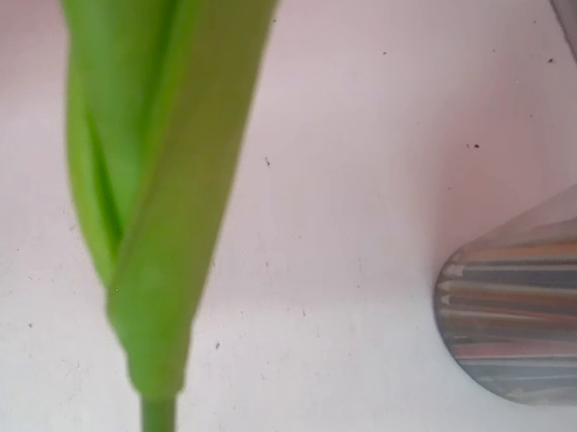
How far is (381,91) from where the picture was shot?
321 mm

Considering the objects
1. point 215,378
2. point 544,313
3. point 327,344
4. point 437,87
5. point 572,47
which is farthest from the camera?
point 572,47

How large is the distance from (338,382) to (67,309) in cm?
15.6

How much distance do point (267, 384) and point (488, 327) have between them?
107 millimetres

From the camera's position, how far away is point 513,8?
0.367m

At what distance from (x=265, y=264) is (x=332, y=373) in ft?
0.215

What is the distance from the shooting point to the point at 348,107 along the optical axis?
1.023 feet

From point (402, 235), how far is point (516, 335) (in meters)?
0.078

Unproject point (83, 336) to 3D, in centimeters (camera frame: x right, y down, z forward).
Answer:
(-11.5, 6.4, 22.1)

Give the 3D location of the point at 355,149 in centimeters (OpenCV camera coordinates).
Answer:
(3.7, -3.8, 30.1)

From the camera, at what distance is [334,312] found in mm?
259

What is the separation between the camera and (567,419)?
0.265m

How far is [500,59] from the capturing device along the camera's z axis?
1.141 ft

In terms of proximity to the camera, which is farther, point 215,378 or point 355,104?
point 355,104

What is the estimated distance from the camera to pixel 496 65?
34.5 cm

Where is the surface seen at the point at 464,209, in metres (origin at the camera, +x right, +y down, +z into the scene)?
(0.097, -0.002, 0.300)

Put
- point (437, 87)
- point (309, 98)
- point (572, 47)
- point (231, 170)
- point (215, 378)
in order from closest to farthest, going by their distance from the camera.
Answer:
point (231, 170), point (215, 378), point (309, 98), point (437, 87), point (572, 47)

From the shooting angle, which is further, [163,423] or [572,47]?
[572,47]

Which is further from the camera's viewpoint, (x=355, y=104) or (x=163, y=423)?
(x=355, y=104)

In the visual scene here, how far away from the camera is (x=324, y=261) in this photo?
0.883 feet

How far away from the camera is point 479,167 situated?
0.313 metres

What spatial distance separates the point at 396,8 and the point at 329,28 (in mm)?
50

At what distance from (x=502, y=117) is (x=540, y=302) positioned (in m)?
0.152
